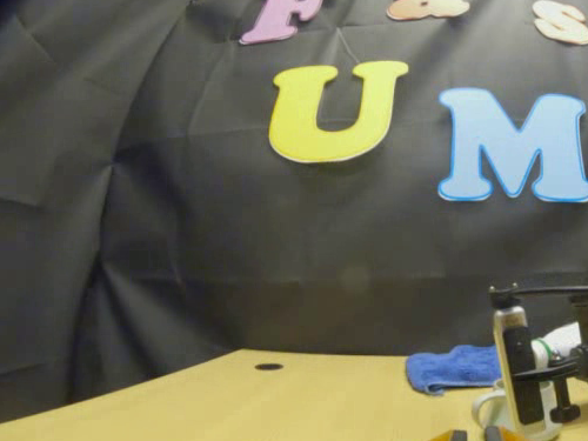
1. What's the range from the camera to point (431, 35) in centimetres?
It's about 88.7 cm away.
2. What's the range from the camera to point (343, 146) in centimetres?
It's about 84.9 cm away.
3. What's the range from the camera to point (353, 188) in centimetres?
It's about 82.9 cm away.
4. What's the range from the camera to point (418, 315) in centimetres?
It's about 74.8 cm away.
